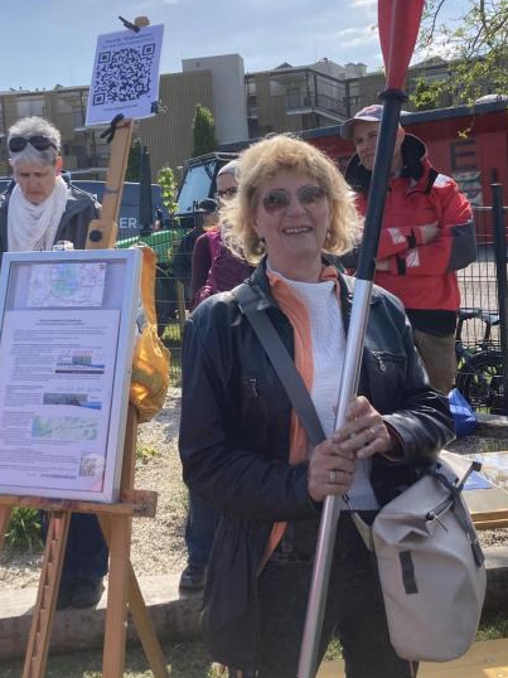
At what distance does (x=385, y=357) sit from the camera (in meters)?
1.98

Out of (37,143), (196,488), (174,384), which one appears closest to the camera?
(196,488)

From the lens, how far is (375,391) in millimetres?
1953

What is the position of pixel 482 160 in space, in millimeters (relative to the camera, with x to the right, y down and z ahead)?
(6879, -5385, 22468)

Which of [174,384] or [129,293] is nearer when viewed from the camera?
[129,293]

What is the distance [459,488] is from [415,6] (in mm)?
1209

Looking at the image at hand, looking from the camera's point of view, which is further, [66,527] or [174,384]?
[174,384]

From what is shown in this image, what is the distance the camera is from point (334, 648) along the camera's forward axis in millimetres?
3286

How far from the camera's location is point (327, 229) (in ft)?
6.85

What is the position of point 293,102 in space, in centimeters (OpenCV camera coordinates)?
(243, -1466, 4571)

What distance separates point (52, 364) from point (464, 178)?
2220 cm

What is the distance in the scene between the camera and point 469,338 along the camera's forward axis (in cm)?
694

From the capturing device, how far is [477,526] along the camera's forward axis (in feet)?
10.1

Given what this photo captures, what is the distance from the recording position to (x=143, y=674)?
3193 millimetres

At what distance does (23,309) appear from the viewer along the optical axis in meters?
2.46

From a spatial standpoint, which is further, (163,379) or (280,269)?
(163,379)

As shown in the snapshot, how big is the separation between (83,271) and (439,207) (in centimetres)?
232

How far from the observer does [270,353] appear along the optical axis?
1825mm

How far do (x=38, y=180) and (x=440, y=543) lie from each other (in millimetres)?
2289

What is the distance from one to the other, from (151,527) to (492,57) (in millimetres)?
5980

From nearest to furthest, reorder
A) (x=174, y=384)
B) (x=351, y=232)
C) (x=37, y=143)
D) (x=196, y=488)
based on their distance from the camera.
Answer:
(x=196, y=488)
(x=351, y=232)
(x=37, y=143)
(x=174, y=384)

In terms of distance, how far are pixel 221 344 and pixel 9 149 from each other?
192cm

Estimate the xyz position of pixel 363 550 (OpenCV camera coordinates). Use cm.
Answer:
(28, 53, 195)
